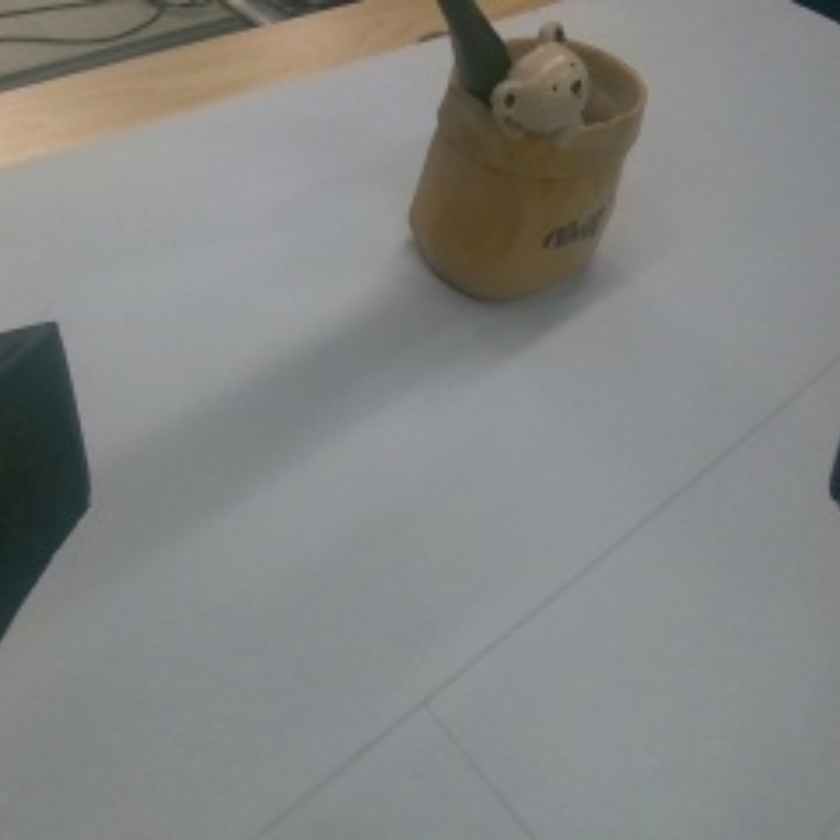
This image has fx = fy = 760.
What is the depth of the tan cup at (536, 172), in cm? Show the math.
Actual size ≈ 7.4 cm
Edge pixels: (434, 139), (613, 198)
Apparent size = √((613 - 434)² + (198 - 139)²) = 188 px
Distance from the camera = focal length × actual size / apparent size = 760 × 7.4 / 188 = 29.9 cm
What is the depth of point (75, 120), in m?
0.405
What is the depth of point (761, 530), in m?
0.259
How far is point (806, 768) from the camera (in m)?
0.210
